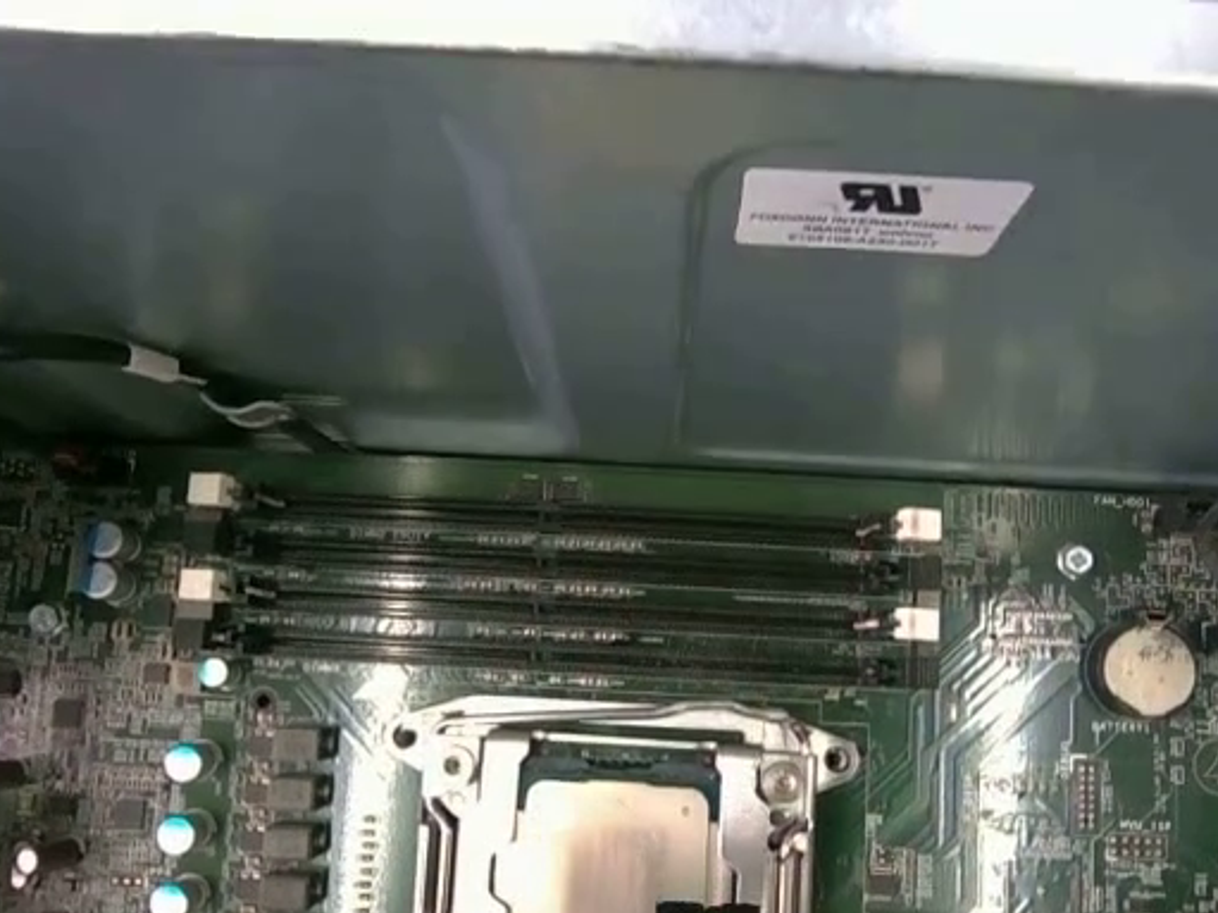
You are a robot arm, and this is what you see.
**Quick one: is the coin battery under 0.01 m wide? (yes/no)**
no

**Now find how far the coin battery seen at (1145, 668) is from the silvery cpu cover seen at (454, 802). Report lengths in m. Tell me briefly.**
approx 0.151 m

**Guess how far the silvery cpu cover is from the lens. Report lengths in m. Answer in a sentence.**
Its depth is about 0.201 m.

